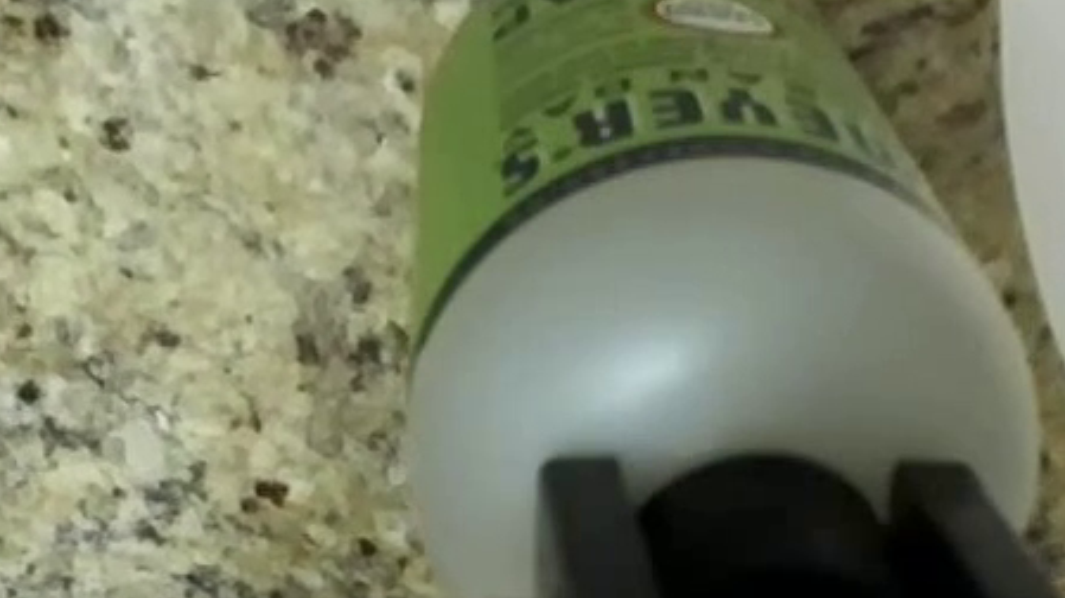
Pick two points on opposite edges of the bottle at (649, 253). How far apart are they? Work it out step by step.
Physical size ≈ 5.8 cm
Endpoints: (411, 289), (943, 209)
Apparent size = sqrt((943 - 411)^2 + (289 - 209)^2) = 538 px
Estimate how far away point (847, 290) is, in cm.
16.8
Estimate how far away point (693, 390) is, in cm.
16.6
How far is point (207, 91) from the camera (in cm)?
30.2
